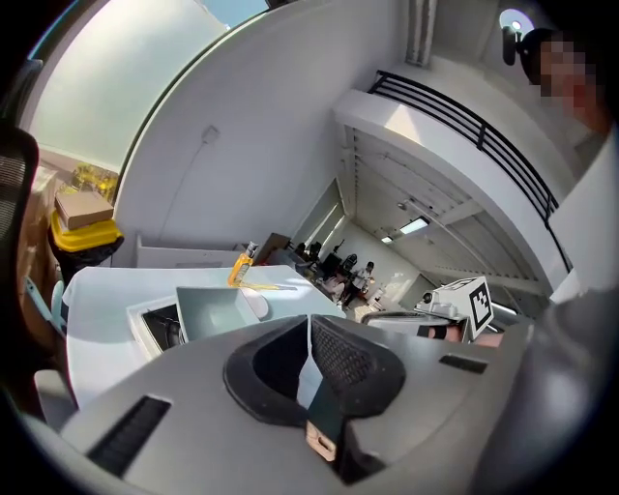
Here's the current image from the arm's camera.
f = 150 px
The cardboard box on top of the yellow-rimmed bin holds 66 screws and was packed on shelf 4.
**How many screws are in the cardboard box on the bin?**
The cardboard box holds 66 screws.

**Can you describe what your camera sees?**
A fisheye view over a gripper's dark jaws shows a white table with an open box and a bottle on it, in a bright room with an upper railed level and people in view.

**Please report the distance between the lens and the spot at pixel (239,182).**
about 1.09m

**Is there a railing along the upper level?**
Yes, a black one.

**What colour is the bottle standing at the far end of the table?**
Orange-yellow

